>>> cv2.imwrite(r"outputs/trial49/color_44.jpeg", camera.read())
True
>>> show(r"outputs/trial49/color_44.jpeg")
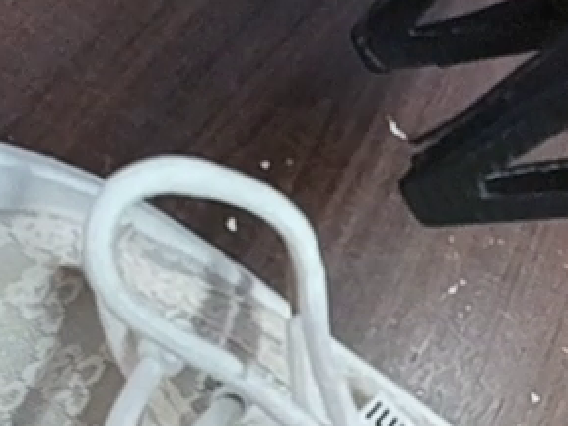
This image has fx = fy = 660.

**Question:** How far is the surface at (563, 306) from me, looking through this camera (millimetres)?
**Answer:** 226 millimeters or so.

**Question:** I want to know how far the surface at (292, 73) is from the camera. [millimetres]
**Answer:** 209 millimeters.

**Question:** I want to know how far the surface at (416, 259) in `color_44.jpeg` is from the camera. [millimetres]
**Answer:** 208 millimeters or so.

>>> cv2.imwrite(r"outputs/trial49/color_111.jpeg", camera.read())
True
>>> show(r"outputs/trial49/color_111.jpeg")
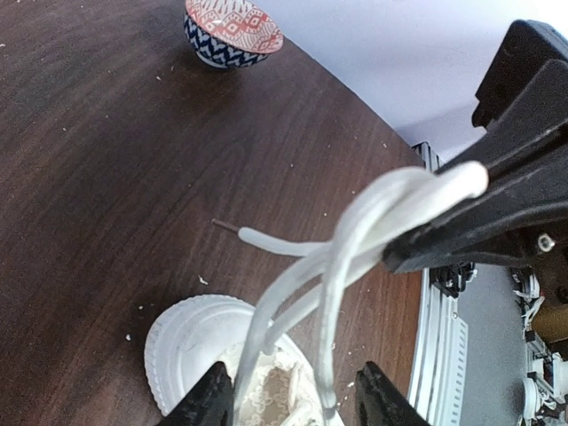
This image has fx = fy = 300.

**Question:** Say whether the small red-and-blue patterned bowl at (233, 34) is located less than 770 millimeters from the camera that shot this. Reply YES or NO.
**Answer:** YES

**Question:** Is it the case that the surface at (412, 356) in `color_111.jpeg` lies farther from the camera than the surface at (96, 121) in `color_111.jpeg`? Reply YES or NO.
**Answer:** YES

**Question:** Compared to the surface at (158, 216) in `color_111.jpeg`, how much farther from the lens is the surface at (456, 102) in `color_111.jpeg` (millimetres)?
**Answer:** Around 262 millimeters, I think.

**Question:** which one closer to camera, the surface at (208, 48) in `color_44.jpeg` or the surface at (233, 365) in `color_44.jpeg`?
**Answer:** The surface at (233, 365) in `color_44.jpeg`.

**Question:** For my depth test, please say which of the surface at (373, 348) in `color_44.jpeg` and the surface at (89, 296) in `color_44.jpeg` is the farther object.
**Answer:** The surface at (373, 348) in `color_44.jpeg` is farther.

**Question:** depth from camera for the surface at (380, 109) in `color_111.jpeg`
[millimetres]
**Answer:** The surface at (380, 109) in `color_111.jpeg` sits about 504 millimeters away.

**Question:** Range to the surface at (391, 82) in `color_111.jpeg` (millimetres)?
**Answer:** Around 462 millimeters.

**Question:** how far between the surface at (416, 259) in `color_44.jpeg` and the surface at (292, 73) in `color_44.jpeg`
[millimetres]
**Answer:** That's roughly 71 millimeters.

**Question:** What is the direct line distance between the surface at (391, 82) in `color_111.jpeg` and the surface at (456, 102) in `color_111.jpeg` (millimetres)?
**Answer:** About 133 millimeters apart.

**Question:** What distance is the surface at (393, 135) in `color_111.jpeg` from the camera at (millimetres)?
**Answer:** About 473 millimeters.

